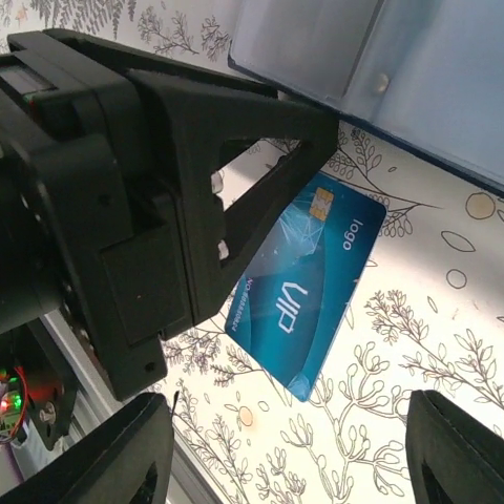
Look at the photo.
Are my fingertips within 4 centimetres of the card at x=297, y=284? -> No
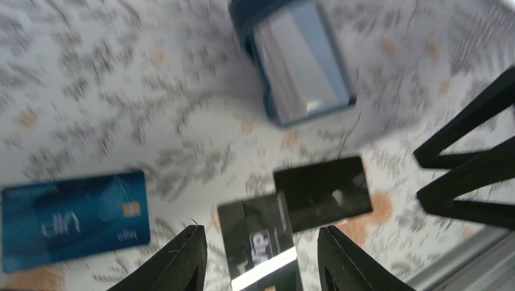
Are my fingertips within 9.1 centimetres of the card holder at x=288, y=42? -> No
